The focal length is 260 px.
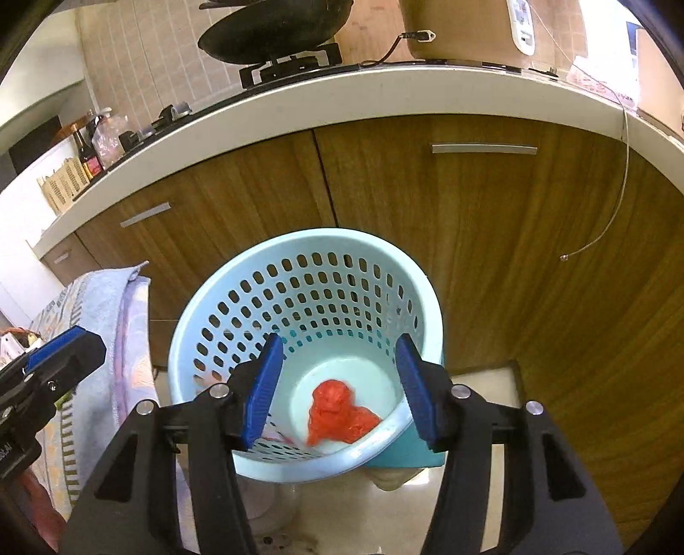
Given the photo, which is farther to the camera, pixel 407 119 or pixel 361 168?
pixel 361 168

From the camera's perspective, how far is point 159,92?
0.603 metres

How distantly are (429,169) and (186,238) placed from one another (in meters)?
0.378

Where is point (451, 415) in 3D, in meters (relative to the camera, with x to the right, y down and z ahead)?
(0.034, 0.043, 0.068)

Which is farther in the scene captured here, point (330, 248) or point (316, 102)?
point (330, 248)

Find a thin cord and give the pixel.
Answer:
(626, 165)

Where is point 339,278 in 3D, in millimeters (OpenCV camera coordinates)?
(-3, 2, 350)

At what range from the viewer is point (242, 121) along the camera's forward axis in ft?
0.763

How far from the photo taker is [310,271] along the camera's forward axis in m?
0.346

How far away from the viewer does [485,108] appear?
0.664 ft

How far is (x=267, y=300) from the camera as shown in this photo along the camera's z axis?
354 mm

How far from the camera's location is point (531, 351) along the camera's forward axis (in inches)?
23.27

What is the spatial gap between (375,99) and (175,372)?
335 millimetres

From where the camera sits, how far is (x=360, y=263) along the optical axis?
12.31 inches

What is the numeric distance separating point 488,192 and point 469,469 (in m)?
0.337

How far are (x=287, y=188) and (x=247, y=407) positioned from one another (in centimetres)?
28.8

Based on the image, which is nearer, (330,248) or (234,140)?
(234,140)

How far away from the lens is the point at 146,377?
0.549 ft
